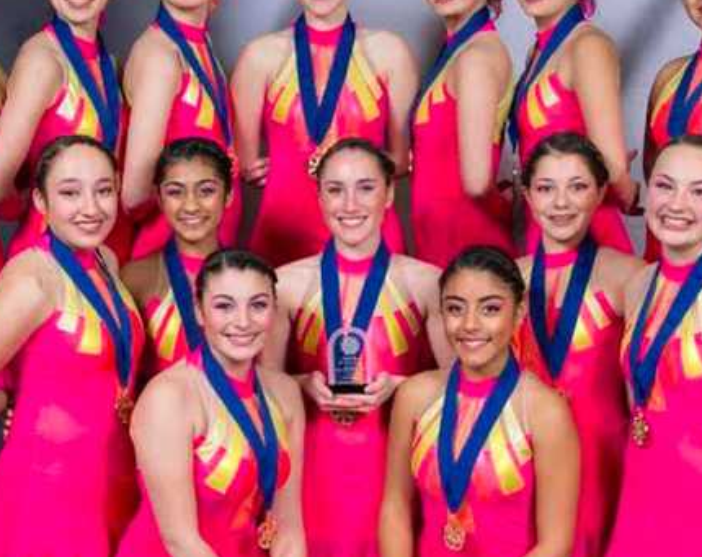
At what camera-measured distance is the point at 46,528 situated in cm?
356

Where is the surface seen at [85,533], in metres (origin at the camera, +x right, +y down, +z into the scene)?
(-0.59, 0.57, 3.57)

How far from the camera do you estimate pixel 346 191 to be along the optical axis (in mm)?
3728

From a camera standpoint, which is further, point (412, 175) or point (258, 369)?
point (412, 175)

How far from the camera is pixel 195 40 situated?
4169mm

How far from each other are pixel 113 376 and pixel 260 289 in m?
0.43

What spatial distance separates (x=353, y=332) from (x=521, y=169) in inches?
23.0

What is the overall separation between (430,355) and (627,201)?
654 millimetres

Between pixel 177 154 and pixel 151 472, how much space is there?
31.6 inches

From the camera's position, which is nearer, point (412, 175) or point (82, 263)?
point (82, 263)

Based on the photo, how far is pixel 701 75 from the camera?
3.93 metres

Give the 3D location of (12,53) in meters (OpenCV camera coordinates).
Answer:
(-1.09, -0.72, 5.16)

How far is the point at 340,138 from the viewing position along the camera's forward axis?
13.6 feet

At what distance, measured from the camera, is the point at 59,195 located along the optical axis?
11.8 ft

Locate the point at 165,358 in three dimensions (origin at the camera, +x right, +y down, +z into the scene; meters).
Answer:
(-0.44, 0.19, 3.83)

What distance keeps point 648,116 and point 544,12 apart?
38 centimetres

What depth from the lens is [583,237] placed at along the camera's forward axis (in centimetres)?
376

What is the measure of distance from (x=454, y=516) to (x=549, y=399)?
0.33m

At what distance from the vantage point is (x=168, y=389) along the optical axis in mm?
3416

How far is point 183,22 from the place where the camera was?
4166 millimetres
